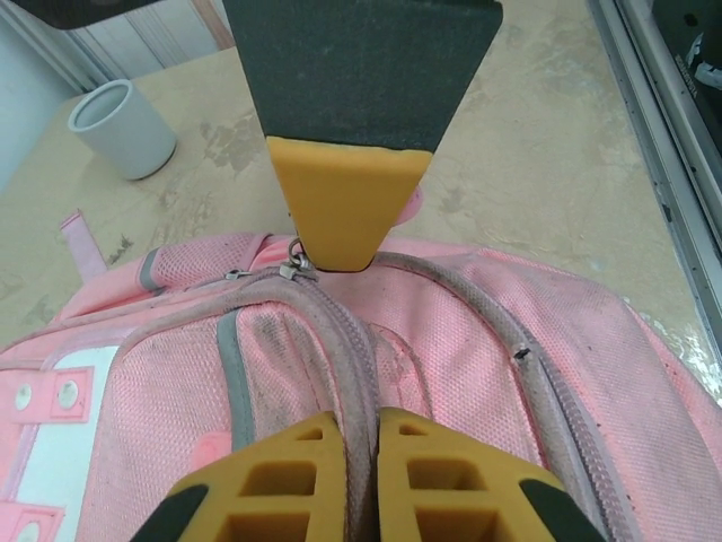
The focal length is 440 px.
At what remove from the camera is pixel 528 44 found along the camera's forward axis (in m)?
0.381

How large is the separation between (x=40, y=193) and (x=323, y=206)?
590 mm

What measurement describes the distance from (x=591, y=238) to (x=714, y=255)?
61mm

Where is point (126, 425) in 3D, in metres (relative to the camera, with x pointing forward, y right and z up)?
(0.139, -0.073, -0.049)

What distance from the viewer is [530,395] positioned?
107 mm

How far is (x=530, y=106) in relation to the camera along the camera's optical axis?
13.43 inches

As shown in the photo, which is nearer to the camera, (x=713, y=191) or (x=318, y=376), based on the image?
(x=318, y=376)

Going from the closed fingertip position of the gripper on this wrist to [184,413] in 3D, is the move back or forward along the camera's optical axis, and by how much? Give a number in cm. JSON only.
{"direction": "forward", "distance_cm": 3.9}

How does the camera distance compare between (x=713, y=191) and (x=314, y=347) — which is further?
(x=713, y=191)

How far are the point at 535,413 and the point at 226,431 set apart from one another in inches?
3.25

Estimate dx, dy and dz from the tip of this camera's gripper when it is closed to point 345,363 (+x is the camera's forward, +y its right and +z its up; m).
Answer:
(0.002, -0.004, 0.015)

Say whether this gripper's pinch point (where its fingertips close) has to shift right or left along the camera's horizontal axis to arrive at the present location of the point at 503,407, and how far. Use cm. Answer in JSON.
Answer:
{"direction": "right", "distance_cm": 3.5}

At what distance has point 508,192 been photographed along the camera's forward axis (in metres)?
0.304

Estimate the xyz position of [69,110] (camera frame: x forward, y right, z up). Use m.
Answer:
(0.658, -0.432, 0.241)

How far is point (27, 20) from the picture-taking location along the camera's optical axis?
25.27 inches

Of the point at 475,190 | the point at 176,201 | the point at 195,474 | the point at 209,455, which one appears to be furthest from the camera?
the point at 176,201

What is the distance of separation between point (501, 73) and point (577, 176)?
0.133m

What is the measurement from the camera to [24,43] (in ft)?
2.236

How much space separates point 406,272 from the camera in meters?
0.141

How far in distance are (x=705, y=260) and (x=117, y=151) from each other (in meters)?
0.487

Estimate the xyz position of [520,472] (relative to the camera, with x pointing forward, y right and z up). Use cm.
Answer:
(6.4, 2.4, -2.9)

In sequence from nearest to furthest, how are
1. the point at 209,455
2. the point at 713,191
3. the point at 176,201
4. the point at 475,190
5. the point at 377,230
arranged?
1. the point at 377,230
2. the point at 209,455
3. the point at 713,191
4. the point at 475,190
5. the point at 176,201

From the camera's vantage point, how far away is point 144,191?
459 mm

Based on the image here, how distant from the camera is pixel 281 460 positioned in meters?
0.071

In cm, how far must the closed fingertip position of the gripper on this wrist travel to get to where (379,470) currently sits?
2.7

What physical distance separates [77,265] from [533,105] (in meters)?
0.436
